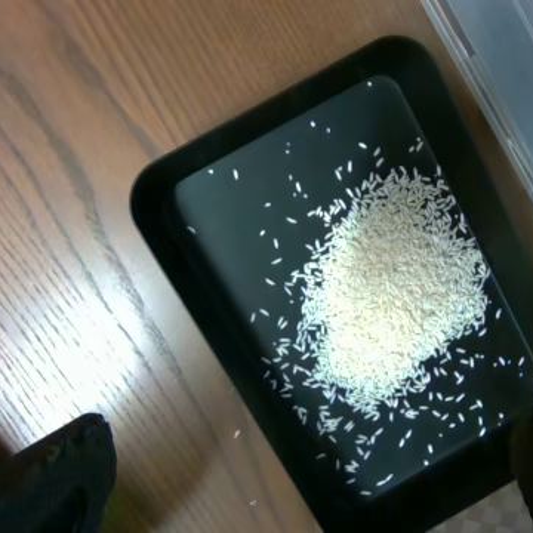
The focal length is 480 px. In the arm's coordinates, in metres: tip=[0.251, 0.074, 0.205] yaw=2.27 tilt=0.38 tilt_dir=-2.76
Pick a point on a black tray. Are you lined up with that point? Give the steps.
Black tray: pixel (376, 98)
Where the gripper would land: (267, 286)
Gap right in the image ≈ 0.068 m
Gap up in the image ≈ 0.118 m
Image right, in the arm's axes = (cos(yaw), sin(yaw)) = (cos(2.27), sin(2.27)) = (-0.644, 0.765)
Image up, in the arm's axes = (-sin(yaw), cos(yaw)) = (-0.765, -0.644)
Move = gap right × image right + gap up × image up = 0.068 × (-0.644, 0.765) + 0.118 × (-0.765, -0.644) = (-0.134, -0.024) m
Goal = tip + move = (0.251, 0.074) + (-0.134, -0.024) = (0.117, 0.050) m
Distance to move = √((-0.134)² + (-0.024)²) = 0.136 m
Lined up (within 0.02 m)? 0.136 ≥ 0.02, so no
